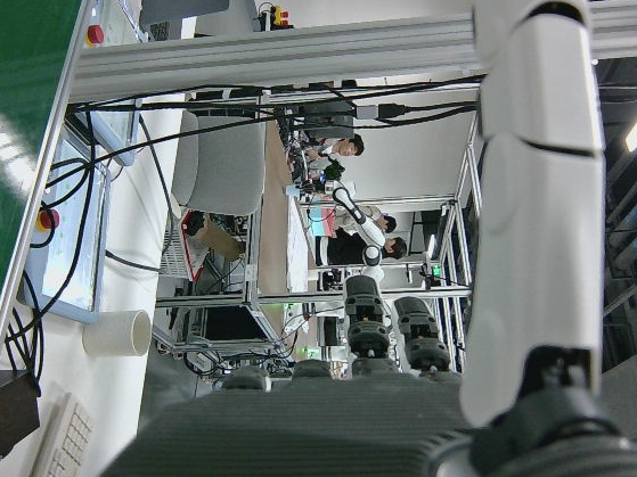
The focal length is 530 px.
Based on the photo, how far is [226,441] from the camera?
165mm

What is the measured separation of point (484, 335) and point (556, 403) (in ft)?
0.09

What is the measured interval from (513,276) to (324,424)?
80 millimetres

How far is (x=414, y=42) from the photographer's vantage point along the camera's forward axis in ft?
1.92

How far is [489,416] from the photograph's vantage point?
6.14 inches

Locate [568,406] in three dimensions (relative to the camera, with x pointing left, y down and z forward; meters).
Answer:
(-0.064, 0.043, 0.135)

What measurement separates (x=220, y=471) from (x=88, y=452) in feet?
3.03

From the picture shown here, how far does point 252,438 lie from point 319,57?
0.50m

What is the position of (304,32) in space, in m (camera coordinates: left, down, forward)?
(0.016, -0.236, 0.604)

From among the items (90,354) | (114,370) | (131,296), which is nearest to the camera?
(90,354)

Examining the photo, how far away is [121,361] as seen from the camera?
42.38 inches

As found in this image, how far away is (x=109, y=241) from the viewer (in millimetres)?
1049

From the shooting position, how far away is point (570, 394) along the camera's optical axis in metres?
0.14

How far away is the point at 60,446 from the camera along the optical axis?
2.665 ft

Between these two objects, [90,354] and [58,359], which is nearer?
[58,359]

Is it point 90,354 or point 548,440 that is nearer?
point 548,440

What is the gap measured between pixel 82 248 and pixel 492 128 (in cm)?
87.2

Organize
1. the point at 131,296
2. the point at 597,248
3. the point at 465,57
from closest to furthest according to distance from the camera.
the point at 597,248 → the point at 465,57 → the point at 131,296

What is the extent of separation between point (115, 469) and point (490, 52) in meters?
0.17

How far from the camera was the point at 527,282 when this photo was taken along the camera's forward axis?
146mm

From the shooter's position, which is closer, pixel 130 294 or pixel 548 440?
pixel 548 440

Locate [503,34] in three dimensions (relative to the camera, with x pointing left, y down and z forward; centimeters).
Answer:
(-5.7, -6.3, 16.4)

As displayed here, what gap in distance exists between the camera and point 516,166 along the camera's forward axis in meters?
0.15
